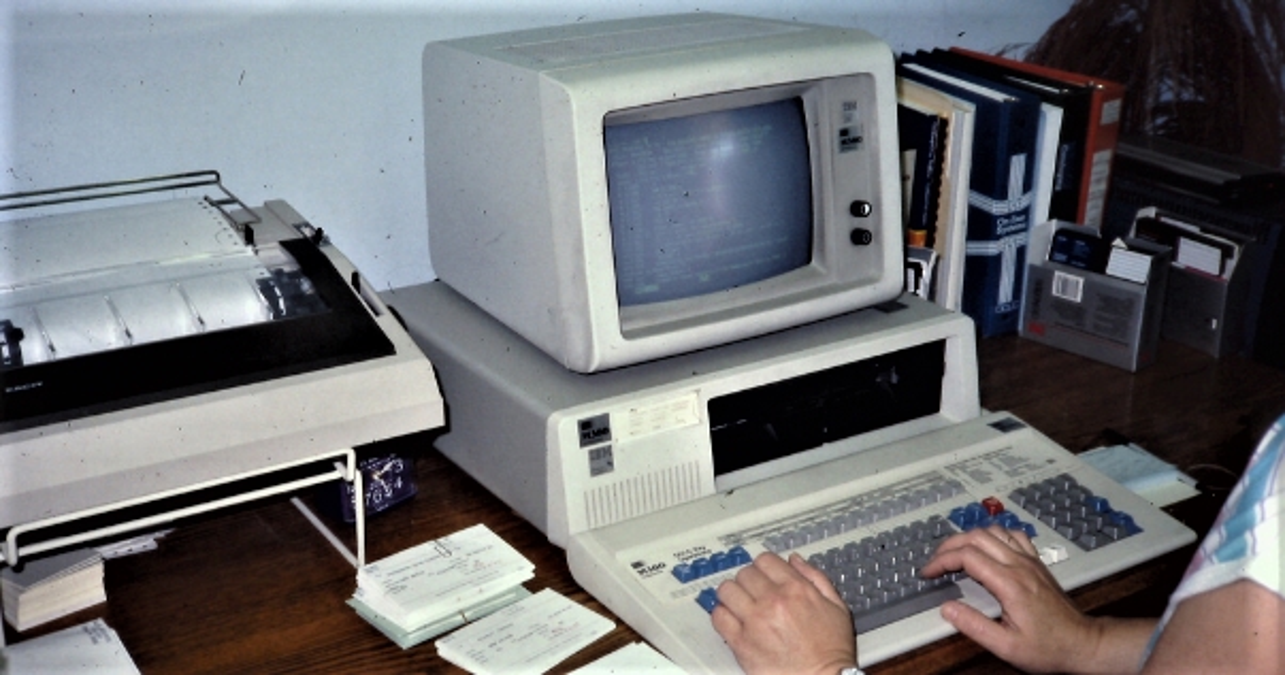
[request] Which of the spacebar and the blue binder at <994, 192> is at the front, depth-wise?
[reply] spacebar
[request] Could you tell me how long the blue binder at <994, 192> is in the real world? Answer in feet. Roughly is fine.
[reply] 1
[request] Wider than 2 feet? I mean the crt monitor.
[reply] No.
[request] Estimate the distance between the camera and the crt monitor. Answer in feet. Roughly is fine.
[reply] 6
